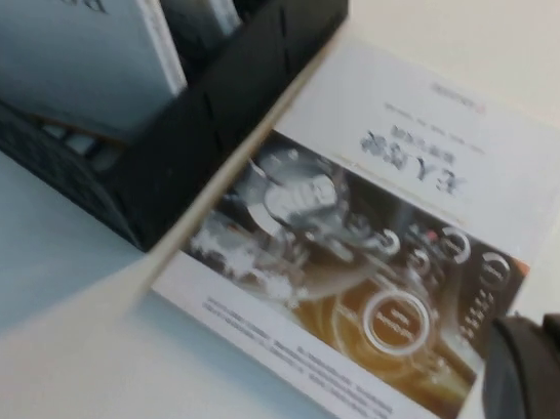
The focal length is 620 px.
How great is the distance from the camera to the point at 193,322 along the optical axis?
1.231 ft

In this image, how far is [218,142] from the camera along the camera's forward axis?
0.41 meters

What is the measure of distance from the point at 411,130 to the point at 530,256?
11.1 centimetres

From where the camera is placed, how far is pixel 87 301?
390 millimetres

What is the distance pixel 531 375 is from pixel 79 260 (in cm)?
35.6

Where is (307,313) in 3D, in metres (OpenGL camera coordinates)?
(0.016, -0.061, -0.363)

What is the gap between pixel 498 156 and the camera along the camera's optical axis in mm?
405

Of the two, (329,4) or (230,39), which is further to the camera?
(329,4)

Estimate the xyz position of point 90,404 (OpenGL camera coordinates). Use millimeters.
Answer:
(-108, -112, -361)

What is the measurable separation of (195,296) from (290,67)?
0.590ft

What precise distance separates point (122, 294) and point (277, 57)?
18.6 centimetres

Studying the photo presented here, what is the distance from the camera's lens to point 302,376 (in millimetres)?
350

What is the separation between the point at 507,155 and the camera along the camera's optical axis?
406 millimetres

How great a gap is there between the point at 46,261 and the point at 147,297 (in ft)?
0.24

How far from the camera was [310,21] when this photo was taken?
43.2cm

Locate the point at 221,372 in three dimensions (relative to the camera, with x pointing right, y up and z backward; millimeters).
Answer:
(-34, -94, -361)

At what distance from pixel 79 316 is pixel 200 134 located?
13.5cm

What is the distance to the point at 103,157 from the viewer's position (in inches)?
17.20

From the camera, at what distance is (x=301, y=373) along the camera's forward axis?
1.150 feet

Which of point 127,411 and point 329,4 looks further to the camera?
point 329,4
